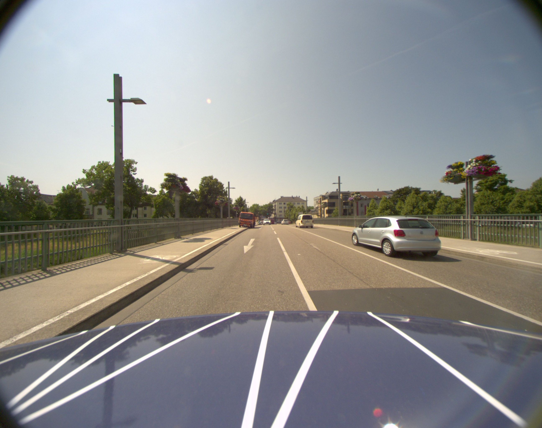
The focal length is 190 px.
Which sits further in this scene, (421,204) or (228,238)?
(421,204)

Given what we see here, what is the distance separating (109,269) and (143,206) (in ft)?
253

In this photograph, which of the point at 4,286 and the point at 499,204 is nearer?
the point at 4,286

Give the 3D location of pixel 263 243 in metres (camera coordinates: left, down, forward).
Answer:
(0.49, 1.62, 11.15)

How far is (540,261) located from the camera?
588cm

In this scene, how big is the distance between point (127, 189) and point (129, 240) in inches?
1993

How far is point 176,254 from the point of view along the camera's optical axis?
7817mm

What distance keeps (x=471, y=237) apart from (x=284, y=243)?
938 cm

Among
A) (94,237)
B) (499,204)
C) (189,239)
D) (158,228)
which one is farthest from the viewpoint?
(499,204)

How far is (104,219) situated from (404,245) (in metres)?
84.4

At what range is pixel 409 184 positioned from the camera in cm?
6133

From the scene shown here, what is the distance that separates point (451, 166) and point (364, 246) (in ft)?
23.4

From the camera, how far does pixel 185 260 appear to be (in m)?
6.81

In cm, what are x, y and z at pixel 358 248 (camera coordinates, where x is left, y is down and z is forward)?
(-417, 156, 922)

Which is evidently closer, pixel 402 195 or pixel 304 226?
pixel 304 226

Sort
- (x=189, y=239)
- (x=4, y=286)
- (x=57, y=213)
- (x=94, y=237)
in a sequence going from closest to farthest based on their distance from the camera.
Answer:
(x=4, y=286)
(x=94, y=237)
(x=189, y=239)
(x=57, y=213)

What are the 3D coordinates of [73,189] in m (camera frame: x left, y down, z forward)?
(55.42, -7.36, 53.25)

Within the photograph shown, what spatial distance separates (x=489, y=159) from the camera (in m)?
8.71

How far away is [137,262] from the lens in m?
6.46

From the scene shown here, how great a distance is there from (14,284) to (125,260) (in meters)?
2.47

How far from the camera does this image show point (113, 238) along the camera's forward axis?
7.28 metres

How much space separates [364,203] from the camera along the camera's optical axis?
72018mm

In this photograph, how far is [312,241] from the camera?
37.5 ft
